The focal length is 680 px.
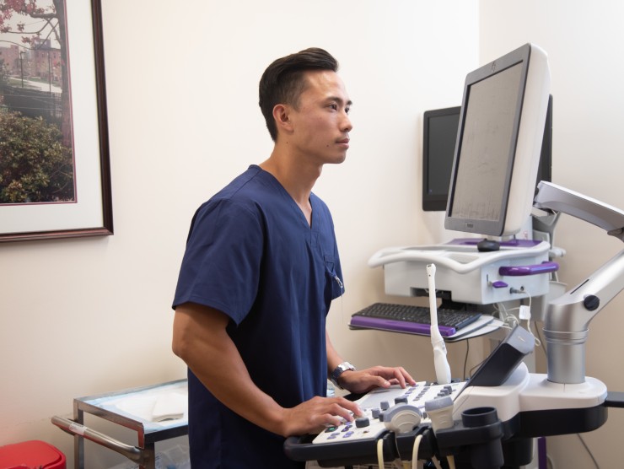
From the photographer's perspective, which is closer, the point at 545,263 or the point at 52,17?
the point at 52,17

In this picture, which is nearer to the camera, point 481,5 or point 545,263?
point 545,263

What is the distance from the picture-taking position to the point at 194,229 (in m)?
1.30

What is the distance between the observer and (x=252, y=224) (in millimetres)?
1272

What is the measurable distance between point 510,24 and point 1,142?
6.75 feet

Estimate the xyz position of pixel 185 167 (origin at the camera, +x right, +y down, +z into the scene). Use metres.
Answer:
(-0.41, -0.22, 2.19)

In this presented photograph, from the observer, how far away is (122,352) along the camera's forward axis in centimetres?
208

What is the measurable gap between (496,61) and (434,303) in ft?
1.55

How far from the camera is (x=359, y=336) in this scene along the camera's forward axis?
273 centimetres

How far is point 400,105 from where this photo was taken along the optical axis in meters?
2.84

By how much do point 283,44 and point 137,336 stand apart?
3.73ft

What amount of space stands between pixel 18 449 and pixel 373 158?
1.66m

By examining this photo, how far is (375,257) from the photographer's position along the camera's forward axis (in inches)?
97.2

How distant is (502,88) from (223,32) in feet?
4.42

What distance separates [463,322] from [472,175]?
896 millimetres

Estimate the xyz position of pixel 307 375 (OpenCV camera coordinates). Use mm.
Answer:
(-9, 285, 1380)

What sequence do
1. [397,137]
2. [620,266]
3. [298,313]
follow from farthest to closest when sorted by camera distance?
[397,137] → [298,313] → [620,266]

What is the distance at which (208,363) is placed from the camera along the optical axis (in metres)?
1.19

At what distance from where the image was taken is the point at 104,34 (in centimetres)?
202

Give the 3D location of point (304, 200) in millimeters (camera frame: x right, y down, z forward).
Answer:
(-16, -74, 1487)

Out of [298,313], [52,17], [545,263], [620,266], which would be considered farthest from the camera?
[545,263]

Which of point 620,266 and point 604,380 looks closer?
point 620,266

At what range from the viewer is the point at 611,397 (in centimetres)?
105
